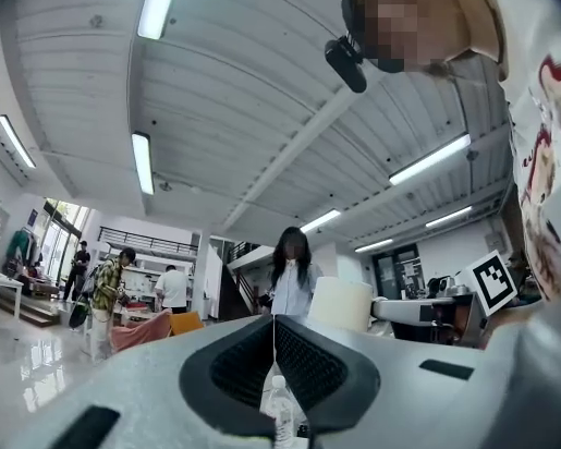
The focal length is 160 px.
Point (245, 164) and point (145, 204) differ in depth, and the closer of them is point (245, 164).
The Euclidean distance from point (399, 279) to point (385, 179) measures 15.4 ft.
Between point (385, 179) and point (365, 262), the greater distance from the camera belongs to point (365, 262).
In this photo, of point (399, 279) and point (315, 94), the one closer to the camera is point (315, 94).
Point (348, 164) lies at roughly 7.8 ft from the camera.
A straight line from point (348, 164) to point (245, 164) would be 5.1 ft long.
